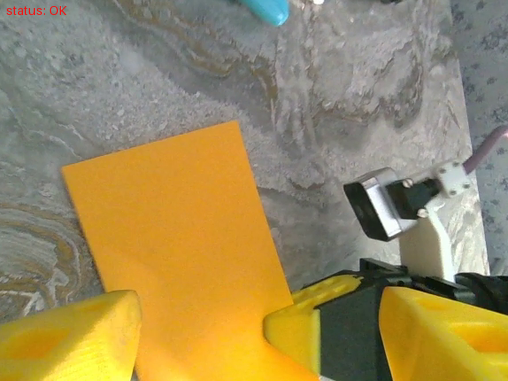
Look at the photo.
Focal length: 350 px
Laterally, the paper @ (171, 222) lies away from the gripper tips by 5 cm left.
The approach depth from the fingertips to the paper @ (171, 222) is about 9 cm.
